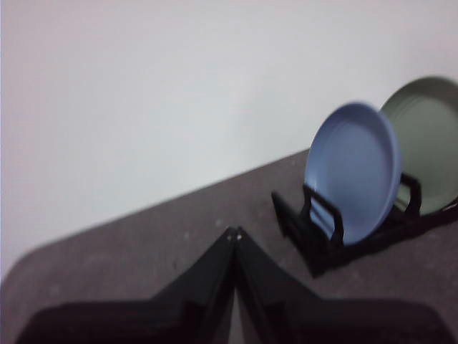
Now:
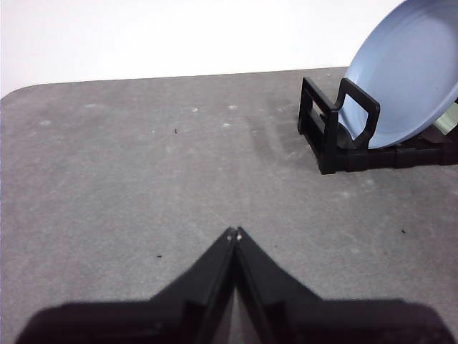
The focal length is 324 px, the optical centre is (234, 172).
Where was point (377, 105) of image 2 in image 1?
[337, 211]
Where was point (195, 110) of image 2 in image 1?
[187, 235]
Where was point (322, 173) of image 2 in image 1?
[313, 276]
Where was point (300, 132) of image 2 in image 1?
[283, 235]
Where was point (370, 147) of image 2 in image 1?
[346, 245]
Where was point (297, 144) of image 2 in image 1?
[284, 249]
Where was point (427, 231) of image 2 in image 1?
hidden
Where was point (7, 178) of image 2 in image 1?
out of view
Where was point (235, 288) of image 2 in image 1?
on the gripper
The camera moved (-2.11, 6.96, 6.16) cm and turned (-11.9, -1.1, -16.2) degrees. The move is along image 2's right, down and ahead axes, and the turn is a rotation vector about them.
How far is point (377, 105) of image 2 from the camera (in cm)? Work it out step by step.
Match in image 1: (337, 211)
Lens distortion: small
Without the rotation = (337, 211) rotated by (11.9, 1.1, 16.2) degrees = (337, 172)
Shift in y = 172 − 105 = 67 px
Pixels from centre = 172 − 172 = 0 px
Depth = (focal length × move down − pixels from centre × move ahead) ÷ shift = (324 × 6.96 − 0 × 6.16) ÷ 67 = (2255.04 − 0) ÷ 67 = 2255.04 ÷ 67 = 33.7 cm
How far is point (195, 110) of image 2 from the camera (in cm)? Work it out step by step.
Match in image 1: (187, 235)
Lens distortion: small
Without the rotation = (187, 235) rotated by (11.9, 1.1, 16.2) degrees = (188, 153)
Shift in y = 153 − 110 = 43 px
Pixels from centre = 153 − 172 = -19 px
Depth = (focal length × move down − pixels from centre × move ahead) ÷ shift = (324 × 6.96 − (-19) × 6.16) ÷ 43 = (2255.04 − (-117.04)) ÷ 43 = 2372.08 ÷ 43 = 55.2 cm
